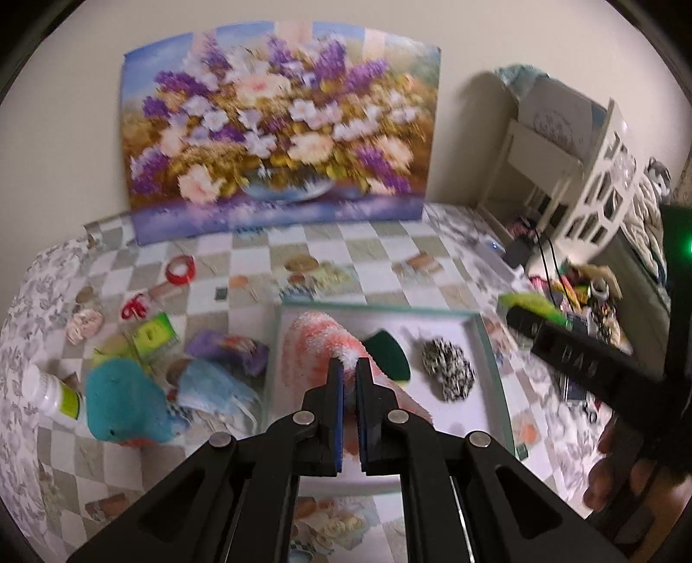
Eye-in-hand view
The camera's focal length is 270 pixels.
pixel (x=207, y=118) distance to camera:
12.5 in
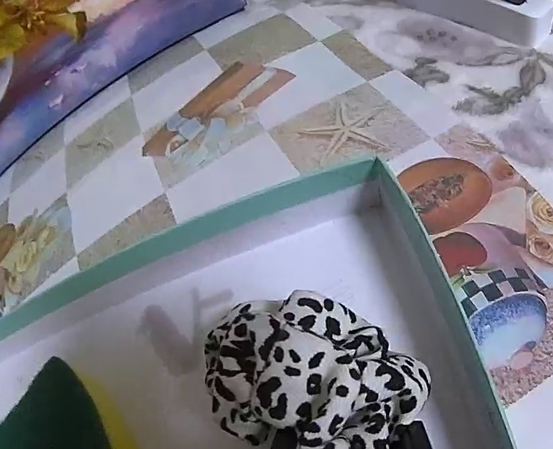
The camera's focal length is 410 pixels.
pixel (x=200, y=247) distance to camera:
7.0 in
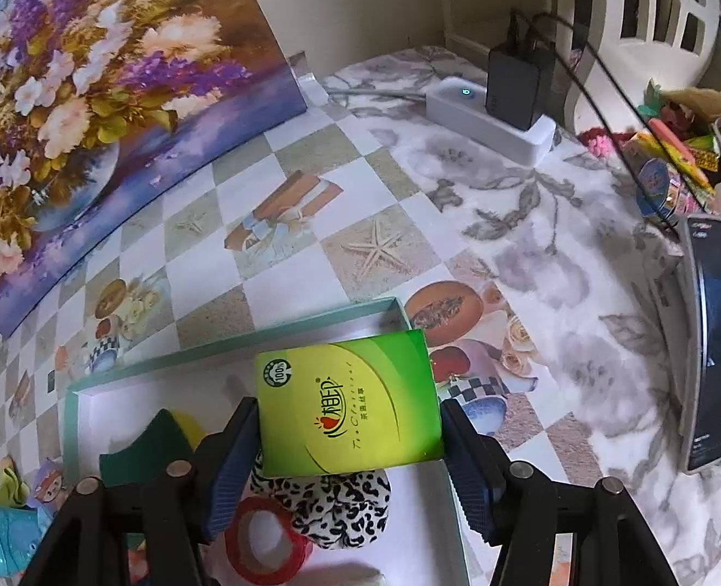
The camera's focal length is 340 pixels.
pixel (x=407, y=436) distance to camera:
3.8 in
